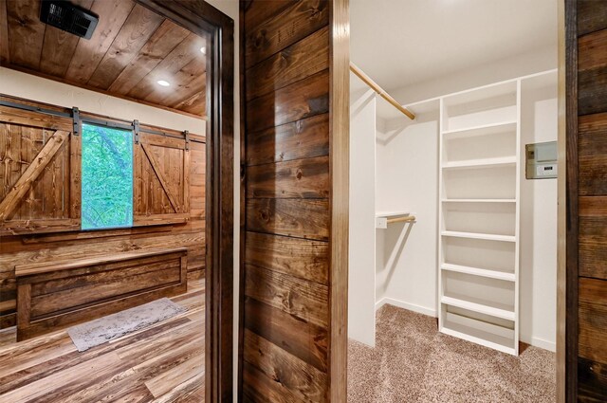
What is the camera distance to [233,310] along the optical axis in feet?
4.32

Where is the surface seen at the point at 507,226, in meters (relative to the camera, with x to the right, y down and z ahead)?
(1.88, 0.23, 2.32)

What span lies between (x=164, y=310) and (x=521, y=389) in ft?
10.8

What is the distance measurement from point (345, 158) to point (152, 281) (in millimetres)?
3183

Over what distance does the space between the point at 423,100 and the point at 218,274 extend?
9.08 feet

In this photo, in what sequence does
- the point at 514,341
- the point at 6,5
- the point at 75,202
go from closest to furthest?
the point at 6,5, the point at 514,341, the point at 75,202

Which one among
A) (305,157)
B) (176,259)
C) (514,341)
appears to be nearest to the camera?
(305,157)

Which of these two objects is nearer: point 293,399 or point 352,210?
point 293,399

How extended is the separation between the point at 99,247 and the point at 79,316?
2.49 ft

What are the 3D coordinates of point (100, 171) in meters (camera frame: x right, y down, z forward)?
(-2.43, -0.36, 3.01)

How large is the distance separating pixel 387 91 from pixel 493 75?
1039 mm

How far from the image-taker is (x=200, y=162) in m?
3.99

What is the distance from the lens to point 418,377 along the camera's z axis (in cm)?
178

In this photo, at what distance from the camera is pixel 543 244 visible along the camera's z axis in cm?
214

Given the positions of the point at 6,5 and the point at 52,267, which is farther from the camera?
the point at 52,267

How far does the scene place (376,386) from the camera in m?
1.70

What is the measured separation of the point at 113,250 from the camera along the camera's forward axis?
3.11 metres

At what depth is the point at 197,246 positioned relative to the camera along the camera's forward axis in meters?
3.97

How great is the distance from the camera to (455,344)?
219 centimetres

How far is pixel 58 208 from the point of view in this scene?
272 centimetres

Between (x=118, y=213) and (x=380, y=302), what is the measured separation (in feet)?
11.1

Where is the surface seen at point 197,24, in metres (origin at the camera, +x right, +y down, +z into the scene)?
(-0.50, -0.84, 1.19)

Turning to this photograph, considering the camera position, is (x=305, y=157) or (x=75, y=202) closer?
(x=305, y=157)
